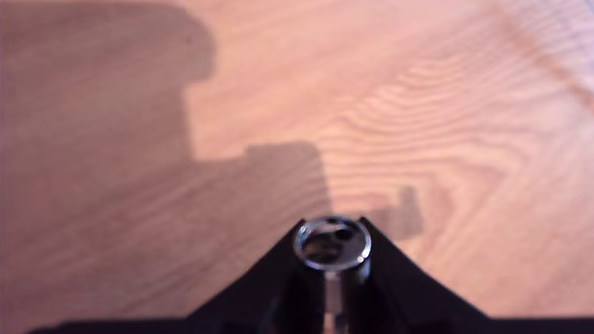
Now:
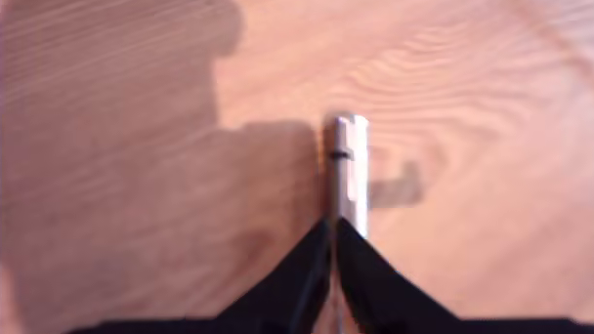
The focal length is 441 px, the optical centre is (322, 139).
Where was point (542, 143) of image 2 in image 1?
[549, 178]
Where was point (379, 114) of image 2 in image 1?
[378, 157]
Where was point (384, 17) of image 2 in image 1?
[376, 51]
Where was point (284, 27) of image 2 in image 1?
[270, 66]
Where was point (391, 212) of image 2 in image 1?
hidden
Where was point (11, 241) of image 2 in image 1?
out of view
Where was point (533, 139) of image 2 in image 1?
[540, 174]
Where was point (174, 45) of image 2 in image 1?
[147, 91]
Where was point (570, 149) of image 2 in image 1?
[577, 183]
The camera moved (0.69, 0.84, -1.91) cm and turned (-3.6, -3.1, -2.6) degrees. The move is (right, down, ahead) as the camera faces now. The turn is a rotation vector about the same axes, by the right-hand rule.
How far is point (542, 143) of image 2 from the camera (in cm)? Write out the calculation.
Match in image 1: (549, 178)
Lens distortion: small
Without the rotation = (549, 178) rotated by (3.6, 3.1, 2.6) degrees = (578, 162)
Parallax in x = 578 - 542 = 36 px
Pixels from centre = 578 - 322 = 256 px
Depth = (focal length · move right - pixels from centre · move ahead) / parallax = (441 · 0.69 - 256 · (-1.91)) / 36 = (304.29 - (-488.96)) / 36 = 793.25 / 36 = 22.0 cm
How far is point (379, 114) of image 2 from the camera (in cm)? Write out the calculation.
Match in image 1: (378, 157)
Lens distortion: small
Without the rotation = (378, 157) rotated by (3.6, 3.1, 2.6) degrees = (402, 132)
Parallax in x = 402 - 379 = 23 px
Pixels from centre = 402 - 322 = 80 px
Depth = (focal length · move right - pixels from centre · move ahead) / parallax = (441 · 0.69 - 80 · (-1.91)) / 23 = (304.29 - (-152.8)) / 23 = 457.09 / 23 = 19.9 cm
